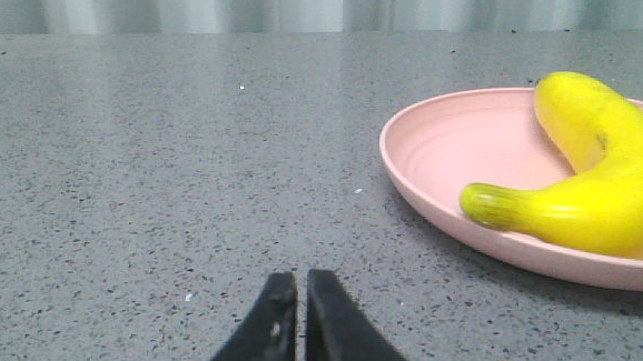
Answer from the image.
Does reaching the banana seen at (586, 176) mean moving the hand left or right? Confirmed: right.
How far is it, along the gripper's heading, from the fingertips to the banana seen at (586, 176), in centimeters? 11.3 centimetres in the pointing direction.
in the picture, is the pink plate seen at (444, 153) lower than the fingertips Nope.
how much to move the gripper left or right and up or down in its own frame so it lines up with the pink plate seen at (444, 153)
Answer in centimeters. Shift 9.0 centimetres to the right and 2.8 centimetres down.
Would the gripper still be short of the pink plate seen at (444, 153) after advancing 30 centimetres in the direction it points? Nope.
